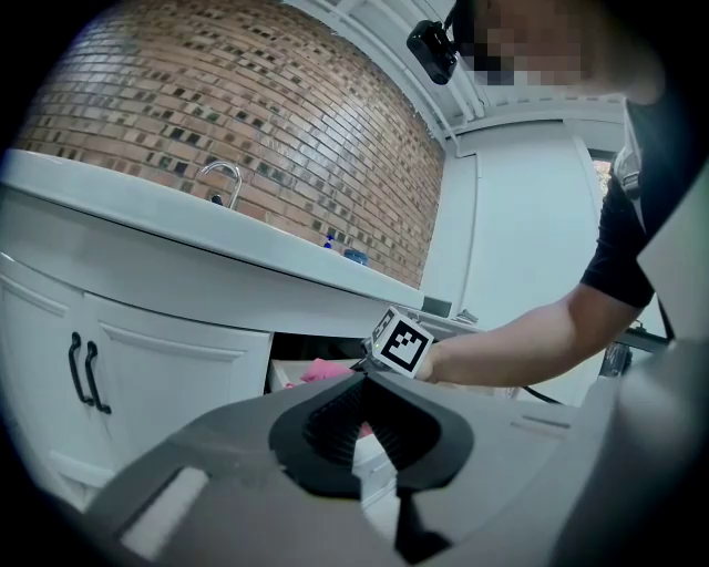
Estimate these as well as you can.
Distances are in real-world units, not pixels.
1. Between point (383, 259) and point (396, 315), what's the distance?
866 mm.
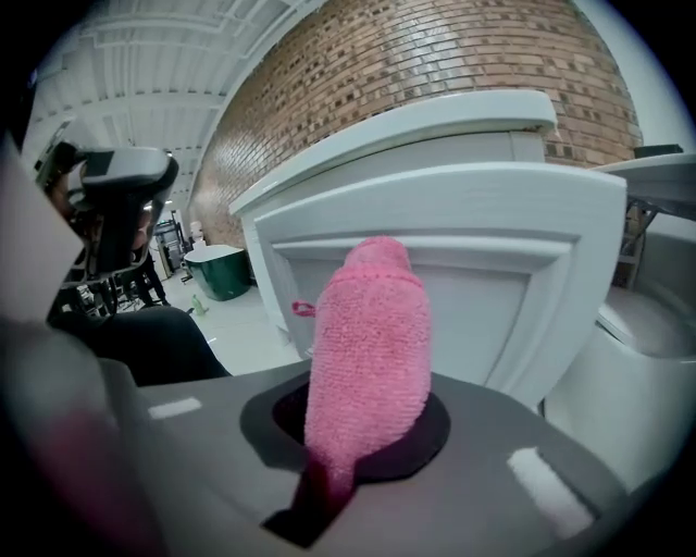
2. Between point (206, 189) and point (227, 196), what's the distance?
1501 mm.
